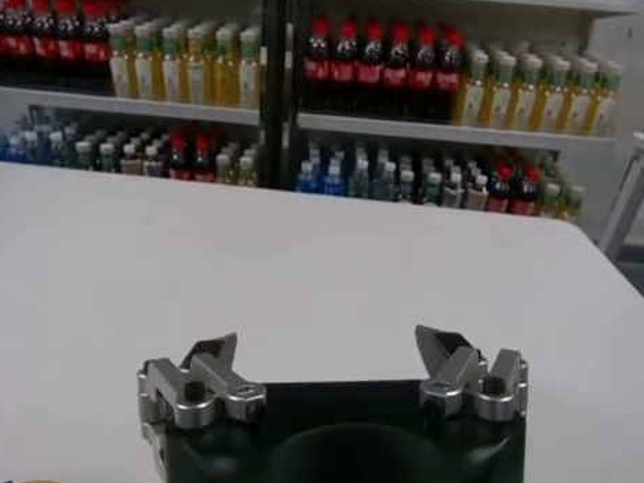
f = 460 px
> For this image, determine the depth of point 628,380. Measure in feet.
1.2ft
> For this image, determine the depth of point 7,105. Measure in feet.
4.9ft
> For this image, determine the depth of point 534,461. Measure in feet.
1.0ft
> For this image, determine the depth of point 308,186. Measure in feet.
4.4ft
